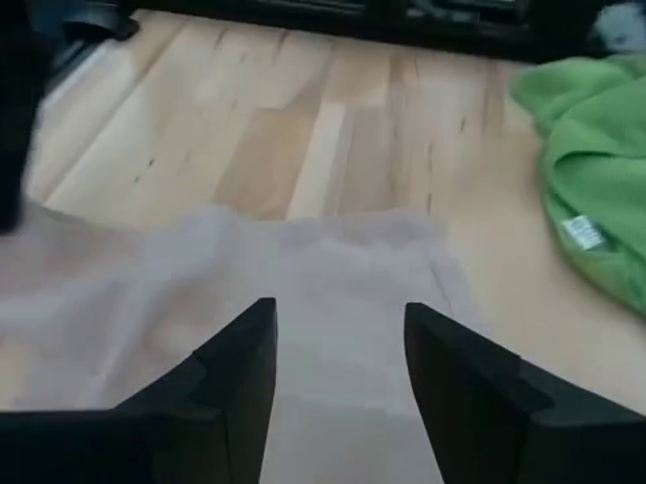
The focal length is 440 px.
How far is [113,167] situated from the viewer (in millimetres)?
244

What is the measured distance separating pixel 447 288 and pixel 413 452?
7.9cm

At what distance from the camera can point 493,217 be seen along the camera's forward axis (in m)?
0.25

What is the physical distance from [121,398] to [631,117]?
303 mm

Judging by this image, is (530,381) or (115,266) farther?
(115,266)

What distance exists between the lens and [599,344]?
20.2 cm

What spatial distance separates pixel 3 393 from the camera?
162 mm

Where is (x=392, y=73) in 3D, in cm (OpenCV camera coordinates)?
(5.2, -12.7, 33.2)

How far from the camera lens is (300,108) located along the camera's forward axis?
0.966ft

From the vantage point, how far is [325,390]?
0.18 metres

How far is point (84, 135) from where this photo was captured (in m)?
0.26

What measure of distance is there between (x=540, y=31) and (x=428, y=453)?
1.104ft

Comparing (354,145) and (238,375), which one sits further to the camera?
(354,145)

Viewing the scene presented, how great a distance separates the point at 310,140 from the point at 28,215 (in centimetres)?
16.3

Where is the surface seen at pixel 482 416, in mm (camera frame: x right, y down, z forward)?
(26, 28, 71)

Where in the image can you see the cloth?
[275, 291]

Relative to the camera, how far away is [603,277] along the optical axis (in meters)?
0.22

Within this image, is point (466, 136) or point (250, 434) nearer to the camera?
point (250, 434)
